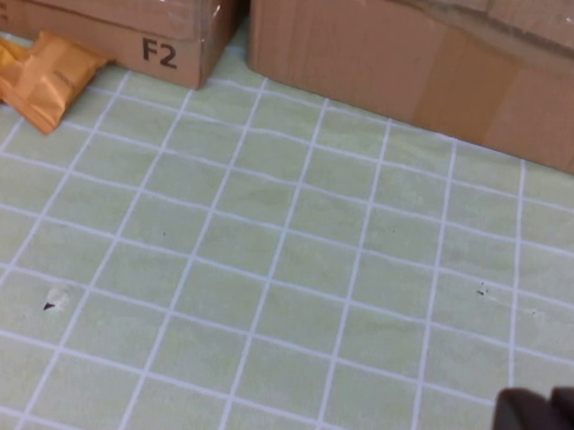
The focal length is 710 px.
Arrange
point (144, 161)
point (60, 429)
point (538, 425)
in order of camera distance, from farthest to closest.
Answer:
point (144, 161), point (60, 429), point (538, 425)

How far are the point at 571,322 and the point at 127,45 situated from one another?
35.0cm

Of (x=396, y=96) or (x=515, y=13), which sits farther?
(x=396, y=96)

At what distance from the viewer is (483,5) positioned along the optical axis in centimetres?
44.0

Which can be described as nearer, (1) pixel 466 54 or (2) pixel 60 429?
(2) pixel 60 429

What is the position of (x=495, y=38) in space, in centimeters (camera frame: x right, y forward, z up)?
(12.9, 45.8, 10.9)

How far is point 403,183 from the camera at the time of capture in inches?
19.58

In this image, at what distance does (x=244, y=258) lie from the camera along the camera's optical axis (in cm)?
43.8

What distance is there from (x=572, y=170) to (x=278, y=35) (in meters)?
0.228

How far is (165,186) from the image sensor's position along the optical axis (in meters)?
0.468

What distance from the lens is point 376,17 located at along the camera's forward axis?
0.477 m

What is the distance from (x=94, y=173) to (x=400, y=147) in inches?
8.46

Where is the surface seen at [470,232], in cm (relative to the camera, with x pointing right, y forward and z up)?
(12.1, 47.6, -1.2)

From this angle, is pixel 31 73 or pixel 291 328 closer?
pixel 291 328

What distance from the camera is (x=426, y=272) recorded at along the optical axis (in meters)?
0.450

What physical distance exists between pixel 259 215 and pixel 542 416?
1.197 feet

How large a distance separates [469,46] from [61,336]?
0.307 metres

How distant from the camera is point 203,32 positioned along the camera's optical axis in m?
0.493

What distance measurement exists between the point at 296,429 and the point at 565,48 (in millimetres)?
278

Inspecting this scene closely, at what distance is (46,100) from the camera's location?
19.09 inches

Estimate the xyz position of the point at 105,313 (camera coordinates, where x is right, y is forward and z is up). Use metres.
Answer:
(-0.103, 0.400, -0.056)

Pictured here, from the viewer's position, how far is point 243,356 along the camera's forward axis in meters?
0.394

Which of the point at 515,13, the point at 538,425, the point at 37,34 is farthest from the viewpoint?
the point at 37,34
